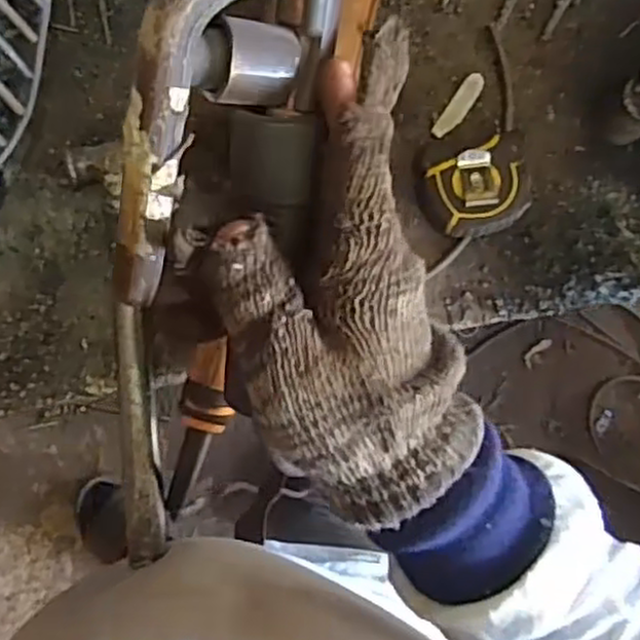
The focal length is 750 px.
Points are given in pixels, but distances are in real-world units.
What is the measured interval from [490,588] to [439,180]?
0.226 m

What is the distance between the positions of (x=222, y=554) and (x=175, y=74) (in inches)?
10.30

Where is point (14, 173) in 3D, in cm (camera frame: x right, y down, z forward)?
(-18.9, -9.1, 44.2)

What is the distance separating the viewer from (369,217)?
0.256 m

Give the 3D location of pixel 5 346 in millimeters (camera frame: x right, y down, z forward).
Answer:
(-184, 14, 428)

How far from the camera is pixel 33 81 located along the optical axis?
399 millimetres

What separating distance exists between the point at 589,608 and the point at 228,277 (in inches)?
7.29

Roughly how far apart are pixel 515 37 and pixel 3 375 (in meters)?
0.377

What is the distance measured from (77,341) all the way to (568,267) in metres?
0.291

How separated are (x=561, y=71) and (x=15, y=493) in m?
1.145

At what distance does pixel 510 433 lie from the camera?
1371 millimetres

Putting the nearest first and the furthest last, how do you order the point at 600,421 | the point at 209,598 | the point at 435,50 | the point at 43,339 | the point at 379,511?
the point at 379,511 < the point at 209,598 < the point at 43,339 < the point at 435,50 < the point at 600,421

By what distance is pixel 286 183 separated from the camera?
0.887 feet

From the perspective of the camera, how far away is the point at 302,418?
265 millimetres

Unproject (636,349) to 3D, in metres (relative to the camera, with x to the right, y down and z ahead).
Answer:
(0.547, 0.043, 1.377)

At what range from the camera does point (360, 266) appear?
0.261 m

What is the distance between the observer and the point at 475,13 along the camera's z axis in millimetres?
477

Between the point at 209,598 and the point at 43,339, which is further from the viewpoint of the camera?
the point at 43,339

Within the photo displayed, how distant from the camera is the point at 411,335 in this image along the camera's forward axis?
0.917 feet

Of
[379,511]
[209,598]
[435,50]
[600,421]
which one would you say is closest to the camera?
[379,511]

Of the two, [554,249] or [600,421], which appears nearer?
[554,249]

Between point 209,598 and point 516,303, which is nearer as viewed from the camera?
point 209,598

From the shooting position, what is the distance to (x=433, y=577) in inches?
12.60
